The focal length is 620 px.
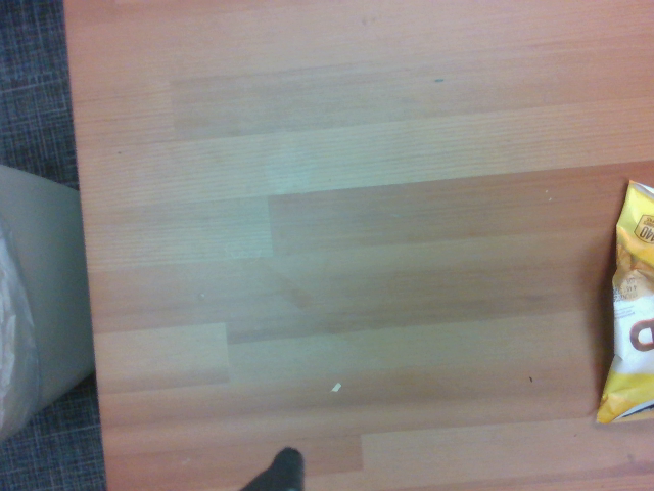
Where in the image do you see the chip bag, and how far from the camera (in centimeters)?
(629,306), 40.5 centimeters

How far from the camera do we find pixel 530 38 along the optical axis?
43.6 cm

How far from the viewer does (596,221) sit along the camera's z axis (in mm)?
435

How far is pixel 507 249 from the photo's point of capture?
1.430ft

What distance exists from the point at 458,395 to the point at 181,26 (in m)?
0.324

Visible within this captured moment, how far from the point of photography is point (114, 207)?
0.438 metres

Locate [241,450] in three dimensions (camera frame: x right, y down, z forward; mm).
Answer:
(-60, 147, 434)

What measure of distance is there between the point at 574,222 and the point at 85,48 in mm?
364

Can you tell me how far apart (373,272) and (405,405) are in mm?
95

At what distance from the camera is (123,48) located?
44.0 cm

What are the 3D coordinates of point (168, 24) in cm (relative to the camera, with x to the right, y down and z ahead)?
(-11.3, -15.2, 44.0)

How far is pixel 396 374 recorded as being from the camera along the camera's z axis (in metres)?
0.434

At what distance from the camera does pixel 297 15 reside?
0.440 m

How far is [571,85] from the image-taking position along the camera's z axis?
43.6 cm

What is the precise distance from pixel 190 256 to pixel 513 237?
0.745ft
